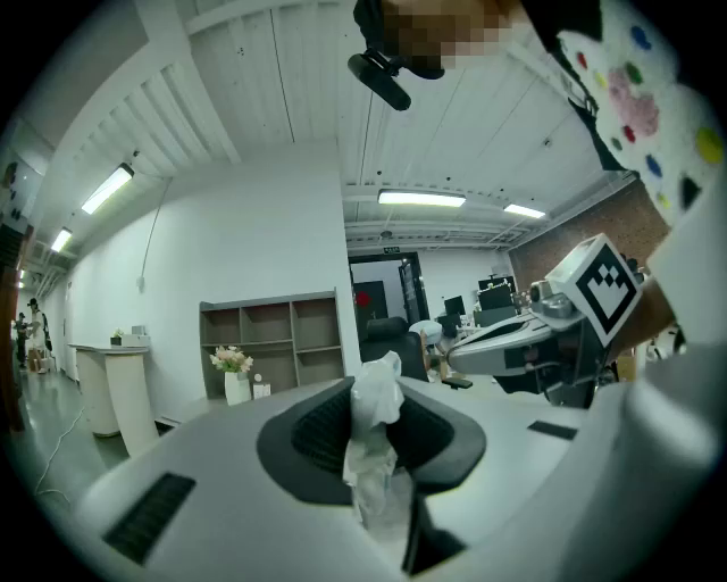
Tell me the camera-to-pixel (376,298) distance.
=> 371.1 centimeters
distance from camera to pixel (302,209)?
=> 113.1 centimeters
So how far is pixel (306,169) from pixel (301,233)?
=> 63.8 centimeters
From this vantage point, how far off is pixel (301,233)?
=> 109.2 centimeters
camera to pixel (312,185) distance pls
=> 118.4 centimeters
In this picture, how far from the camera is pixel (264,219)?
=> 108.5 centimeters
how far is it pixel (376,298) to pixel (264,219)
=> 288.0 centimeters
